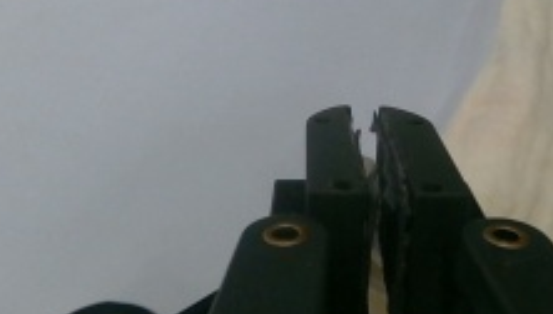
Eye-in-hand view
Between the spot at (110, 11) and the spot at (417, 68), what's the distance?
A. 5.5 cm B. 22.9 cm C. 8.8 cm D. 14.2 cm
D
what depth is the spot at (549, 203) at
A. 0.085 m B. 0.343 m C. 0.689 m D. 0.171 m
D
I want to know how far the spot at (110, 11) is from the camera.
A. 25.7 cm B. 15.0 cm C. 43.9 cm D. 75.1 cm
A
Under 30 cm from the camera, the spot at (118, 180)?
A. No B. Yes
B
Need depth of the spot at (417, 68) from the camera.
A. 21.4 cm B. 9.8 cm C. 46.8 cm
A
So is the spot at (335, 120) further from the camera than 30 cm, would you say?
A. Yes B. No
B
